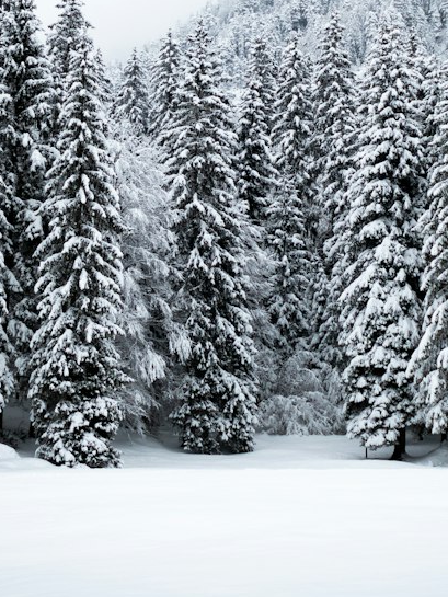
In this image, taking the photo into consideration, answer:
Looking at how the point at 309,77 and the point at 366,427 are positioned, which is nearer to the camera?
the point at 366,427

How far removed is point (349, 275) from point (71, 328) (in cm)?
1316

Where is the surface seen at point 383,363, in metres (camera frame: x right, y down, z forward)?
(6.28, 2.49, 37.49)

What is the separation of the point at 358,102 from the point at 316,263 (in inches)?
330

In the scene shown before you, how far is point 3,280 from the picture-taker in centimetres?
3456

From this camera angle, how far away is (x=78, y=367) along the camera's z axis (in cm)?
3119

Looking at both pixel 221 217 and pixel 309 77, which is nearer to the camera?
pixel 221 217

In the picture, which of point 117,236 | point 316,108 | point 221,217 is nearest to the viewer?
point 117,236

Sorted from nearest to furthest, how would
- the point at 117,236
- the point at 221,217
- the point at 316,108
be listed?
the point at 117,236 → the point at 221,217 → the point at 316,108

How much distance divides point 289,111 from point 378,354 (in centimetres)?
1756

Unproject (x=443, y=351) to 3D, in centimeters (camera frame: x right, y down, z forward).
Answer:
(791, 186, 3443)

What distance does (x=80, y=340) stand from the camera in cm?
3135

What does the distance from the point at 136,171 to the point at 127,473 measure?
54.1 feet

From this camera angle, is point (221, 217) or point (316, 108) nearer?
point (221, 217)

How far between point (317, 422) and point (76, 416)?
55.4 feet

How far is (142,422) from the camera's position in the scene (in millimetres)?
40519

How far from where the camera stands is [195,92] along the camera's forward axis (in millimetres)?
40855

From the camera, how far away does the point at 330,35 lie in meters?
50.5

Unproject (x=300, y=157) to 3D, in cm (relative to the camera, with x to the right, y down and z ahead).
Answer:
(407, -743, 4892)

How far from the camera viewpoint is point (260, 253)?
42.8 meters

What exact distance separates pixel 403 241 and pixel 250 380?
29.9ft

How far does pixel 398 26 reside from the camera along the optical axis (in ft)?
127

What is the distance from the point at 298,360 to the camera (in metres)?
45.8
